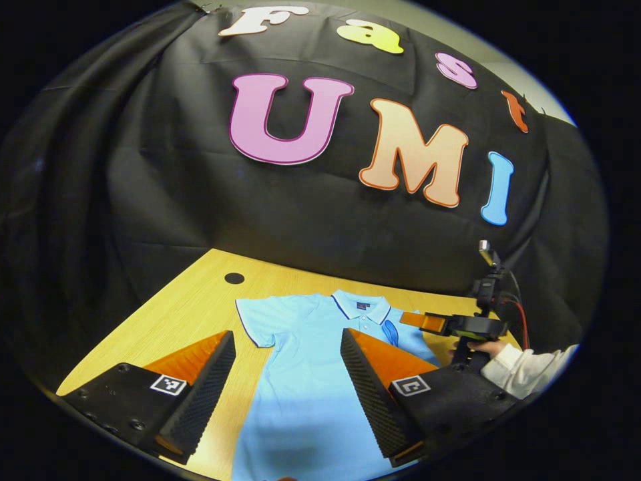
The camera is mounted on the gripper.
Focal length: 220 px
(1) Give the depth of the desk located at (185, 314) relative to the camera. (Unit: metres)
Solution: 0.334 metres
(2) is the shirt located at (305, 401) further away than 0.09 metres from cam
Return a boolean.
Solution: true
(3) Which is farther away in this picture, the spot at pixel (274, 317) or the spot at pixel (264, 341)?
Solution: the spot at pixel (274, 317)
